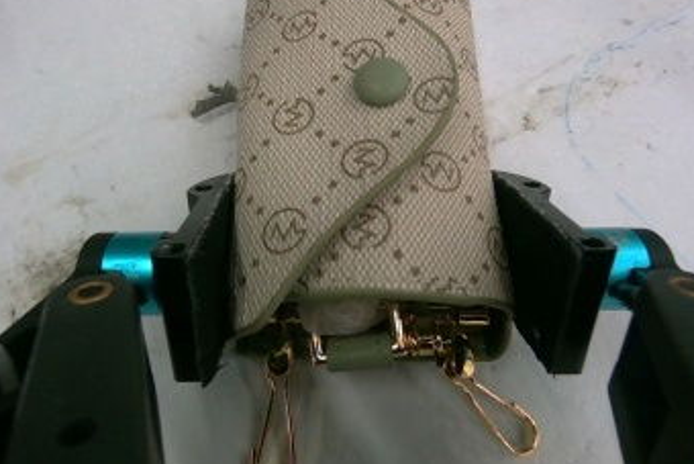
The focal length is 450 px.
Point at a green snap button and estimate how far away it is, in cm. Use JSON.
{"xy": [380, 82], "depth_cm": 8.1}
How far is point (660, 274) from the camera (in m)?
0.067
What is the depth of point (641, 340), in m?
0.064
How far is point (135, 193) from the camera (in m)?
0.118
